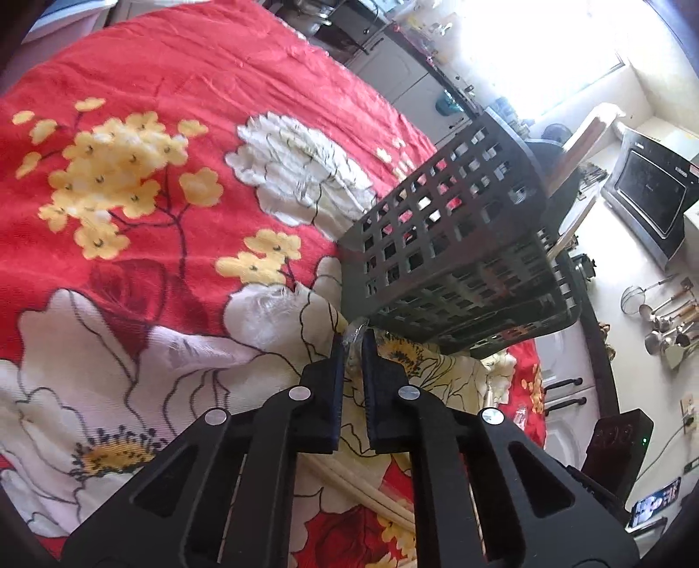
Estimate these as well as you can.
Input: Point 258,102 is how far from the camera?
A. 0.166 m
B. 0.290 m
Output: A.
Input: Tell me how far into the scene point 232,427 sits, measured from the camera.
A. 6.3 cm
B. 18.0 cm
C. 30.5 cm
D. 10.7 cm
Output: A.
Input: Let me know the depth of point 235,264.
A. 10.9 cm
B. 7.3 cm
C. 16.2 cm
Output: A.
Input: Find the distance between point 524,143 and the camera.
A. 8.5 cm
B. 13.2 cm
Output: A.
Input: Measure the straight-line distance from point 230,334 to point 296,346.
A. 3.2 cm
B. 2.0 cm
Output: A.
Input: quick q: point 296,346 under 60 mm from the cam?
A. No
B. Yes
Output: A.
